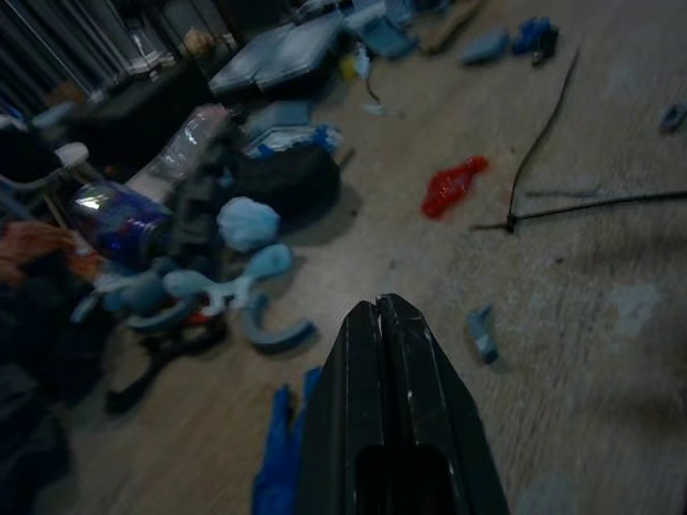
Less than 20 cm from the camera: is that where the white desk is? No white desk in view, so I can't say.
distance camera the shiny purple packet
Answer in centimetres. Approximately 38.0 cm.
